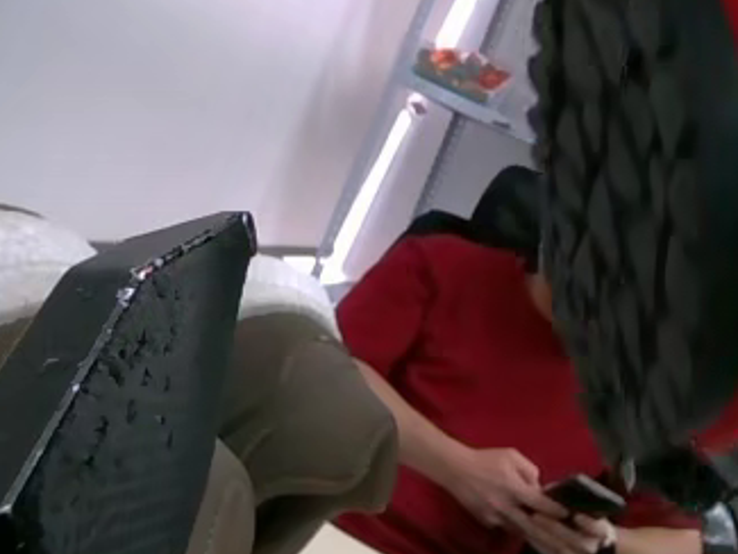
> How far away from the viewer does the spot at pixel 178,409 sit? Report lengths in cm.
8.8cm
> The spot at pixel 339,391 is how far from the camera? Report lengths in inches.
11.4in
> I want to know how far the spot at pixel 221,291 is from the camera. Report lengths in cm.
10.0cm
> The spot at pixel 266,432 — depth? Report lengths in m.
0.280m
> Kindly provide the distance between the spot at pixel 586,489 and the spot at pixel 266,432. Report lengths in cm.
83.3cm
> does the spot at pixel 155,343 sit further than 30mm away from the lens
Yes
